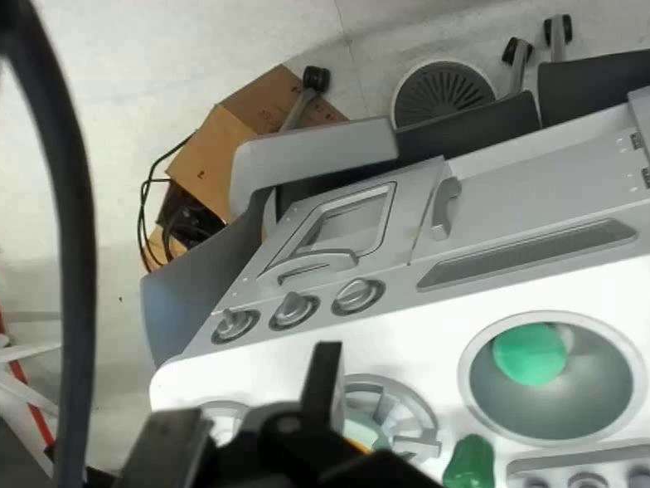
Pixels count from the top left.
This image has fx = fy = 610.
1. Which direction, left or right, would you tug the green sponge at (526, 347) to get it nearer the middle of the image?
left
2. If this photo were printed on thin paper and viewed from the front, which side would the green sponge be on, right or left?
right
